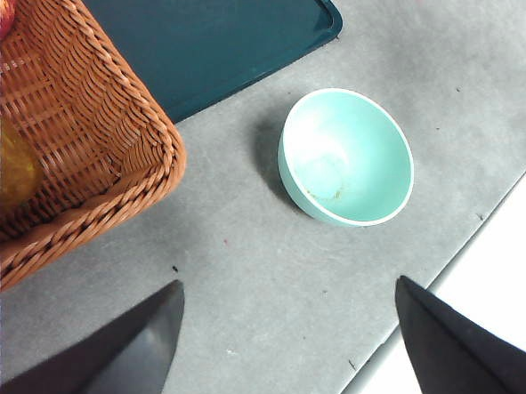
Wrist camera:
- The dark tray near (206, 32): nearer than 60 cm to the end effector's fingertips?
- yes
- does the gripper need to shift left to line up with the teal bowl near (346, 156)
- no
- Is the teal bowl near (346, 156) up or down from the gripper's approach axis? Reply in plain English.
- In the tool frame, the vertical direction toward the teal bowl near (346, 156) is down.
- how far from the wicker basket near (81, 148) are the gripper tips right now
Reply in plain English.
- Distance from the claw tips to the wicker basket near (81, 148) is estimated at 23.6 cm.
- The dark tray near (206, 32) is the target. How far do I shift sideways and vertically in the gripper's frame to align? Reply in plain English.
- To line the gripper up with the dark tray near (206, 32) in its own frame, it should move 8.0 cm to the left and 7.9 cm up.
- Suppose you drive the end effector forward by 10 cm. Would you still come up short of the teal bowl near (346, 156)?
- yes
